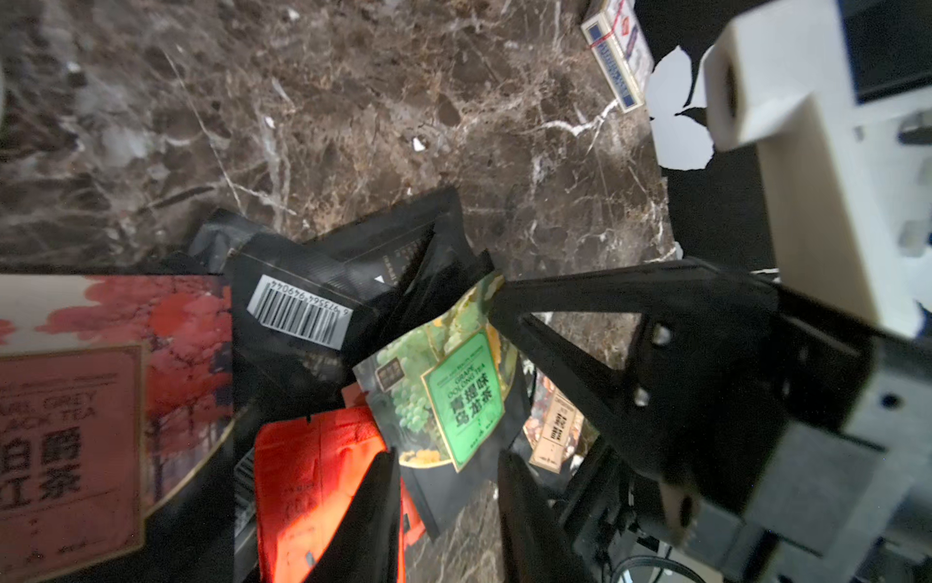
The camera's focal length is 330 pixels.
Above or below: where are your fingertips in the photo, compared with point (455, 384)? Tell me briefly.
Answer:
The fingertips appear below point (455, 384) in the photo.
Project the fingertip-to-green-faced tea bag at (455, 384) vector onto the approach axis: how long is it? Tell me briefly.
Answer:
Around 4.3 centimetres forward.
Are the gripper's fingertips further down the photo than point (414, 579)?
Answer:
No.
